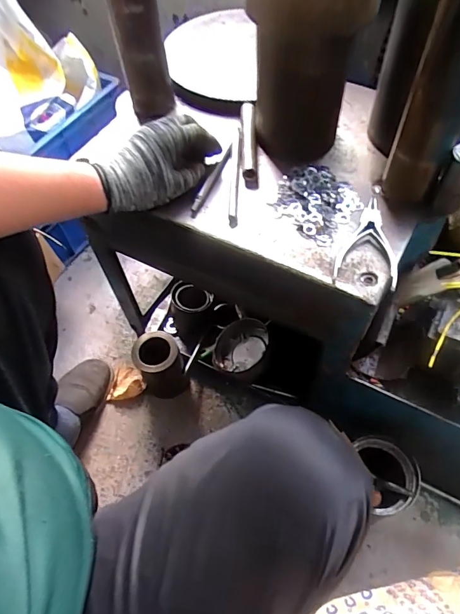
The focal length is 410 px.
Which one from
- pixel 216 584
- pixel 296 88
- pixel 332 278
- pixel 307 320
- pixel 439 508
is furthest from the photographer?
pixel 439 508

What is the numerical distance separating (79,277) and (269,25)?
0.737m

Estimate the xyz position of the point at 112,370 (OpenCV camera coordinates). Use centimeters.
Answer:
(-24.8, 14.0, 88.2)

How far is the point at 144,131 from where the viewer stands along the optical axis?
517 millimetres

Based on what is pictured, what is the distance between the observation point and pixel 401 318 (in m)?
0.644

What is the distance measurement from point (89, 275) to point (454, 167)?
847 mm

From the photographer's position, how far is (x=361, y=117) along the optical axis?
62.3 centimetres

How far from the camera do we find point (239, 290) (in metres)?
0.569

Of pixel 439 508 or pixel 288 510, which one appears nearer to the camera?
pixel 288 510

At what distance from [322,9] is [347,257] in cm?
23.7

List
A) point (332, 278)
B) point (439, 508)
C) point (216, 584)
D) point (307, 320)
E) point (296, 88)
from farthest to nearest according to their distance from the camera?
point (439, 508) → point (296, 88) → point (307, 320) → point (332, 278) → point (216, 584)

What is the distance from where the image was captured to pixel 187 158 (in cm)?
53.7

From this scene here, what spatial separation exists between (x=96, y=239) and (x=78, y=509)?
449 mm

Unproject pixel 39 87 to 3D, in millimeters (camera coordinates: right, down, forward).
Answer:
(-445, -508, 1060)

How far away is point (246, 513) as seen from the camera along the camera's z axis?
298 mm

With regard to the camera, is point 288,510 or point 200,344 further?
point 200,344

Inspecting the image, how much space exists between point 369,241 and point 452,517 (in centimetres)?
55.9

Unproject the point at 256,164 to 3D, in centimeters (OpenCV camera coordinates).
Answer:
(3.8, -19.0, 58.5)

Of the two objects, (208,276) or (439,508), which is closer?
(208,276)

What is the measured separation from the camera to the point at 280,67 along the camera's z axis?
56.1cm

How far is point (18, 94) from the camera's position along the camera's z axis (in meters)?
1.059

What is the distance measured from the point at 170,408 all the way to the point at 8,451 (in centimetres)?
53.7

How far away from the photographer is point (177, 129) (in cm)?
51.7
